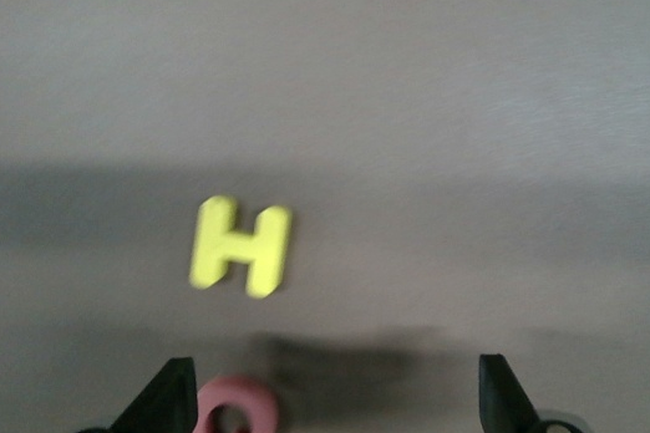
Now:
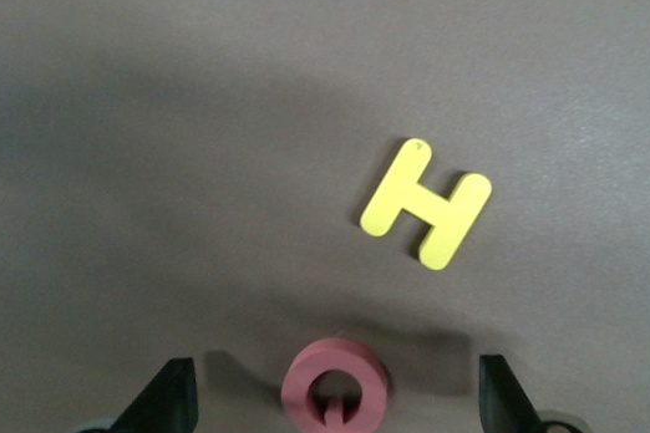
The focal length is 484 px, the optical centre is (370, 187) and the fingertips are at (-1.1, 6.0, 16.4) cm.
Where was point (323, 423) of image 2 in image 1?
out of view
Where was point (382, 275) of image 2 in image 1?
[233, 315]
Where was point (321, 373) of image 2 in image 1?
[215, 408]
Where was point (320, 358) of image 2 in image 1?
[212, 395]
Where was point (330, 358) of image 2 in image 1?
[220, 394]
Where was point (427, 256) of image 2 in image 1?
[256, 289]
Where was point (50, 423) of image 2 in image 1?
out of view
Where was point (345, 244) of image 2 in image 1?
[189, 301]
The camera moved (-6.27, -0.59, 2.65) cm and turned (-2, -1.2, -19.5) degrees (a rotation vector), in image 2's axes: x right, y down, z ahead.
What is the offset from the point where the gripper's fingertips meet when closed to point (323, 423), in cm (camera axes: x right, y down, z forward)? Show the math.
Same point in image 1: out of view, so can't triangulate
Depth by eye ≈ 15.3 cm
Right of the camera = (x − centre x) × depth ÷ focal length = (323 − 370) × 15.3 ÷ 484 = -1.5 cm
Down from the camera = (y − centre y) × depth ÷ focal length = (423 − 187) × 15.3 ÷ 484 = 7.5 cm
Offset = (right, down, depth) − fingertips = (-1.5, 7.5, 15.3) − (-1.1, 6.0, 16.4) = (-0.4, 1.5, -1.1) cm
If I closed now, would that point be between the fingertips? maybe
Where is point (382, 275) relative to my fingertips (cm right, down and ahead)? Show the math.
Same point in image 1: (233, 315)
Lens distortion: small
Corrected for the turn = (233, 315) rotated by (2, 1.2, 19.5) degrees = (213, 246)
Disparity in x = 213 − 382 = -169 px
Pixels from centre = 213 − 370 = -157 px
Depth = (focal length × move right − pixels from centre × move ahead) ÷ disparity = (484 × (-6.27) − (-157) × 2.65) ÷ (-169) = (-3034.68 − (-416.05)) ÷ (-169) = -2618.63 ÷ (-169) = 15.5 cm
Right of the camera = (x − centre x) × depth ÷ focal length = (382 − 370) × 15.5 ÷ 484 = 0.4 cm
Down from the camera = (y − centre y) × depth ÷ focal length = (275 − 187) × 15.5 ÷ 484 = 2.8 cm
Offset = (right, down, depth) − fingertips = (0.4, 2.8, 15.5) − (-1.1, 6.0, 16.4) = (1.5, -3.2, -0.9) cm
If I closed now, would that point be between the fingertips? no
